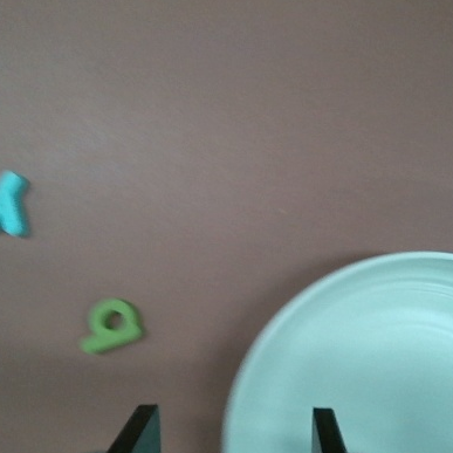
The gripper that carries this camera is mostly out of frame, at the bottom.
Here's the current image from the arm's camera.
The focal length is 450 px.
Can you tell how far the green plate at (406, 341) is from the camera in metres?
~0.246 m
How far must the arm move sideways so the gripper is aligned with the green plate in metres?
0.087 m right
